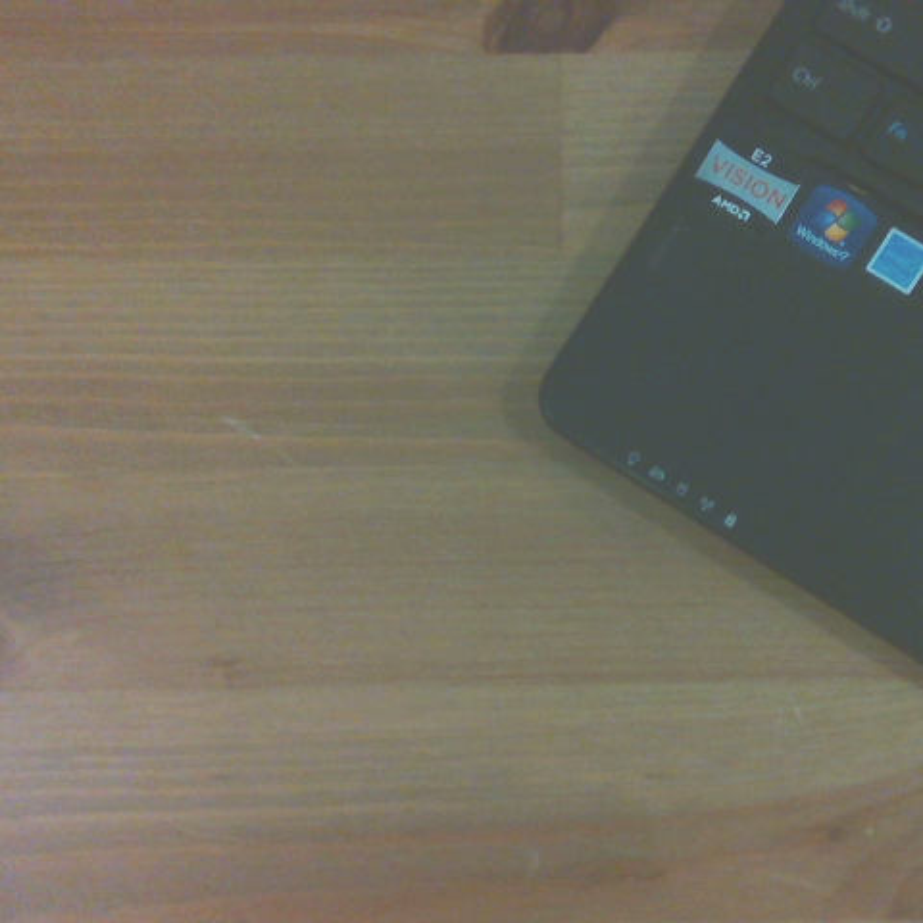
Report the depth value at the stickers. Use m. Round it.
0.24
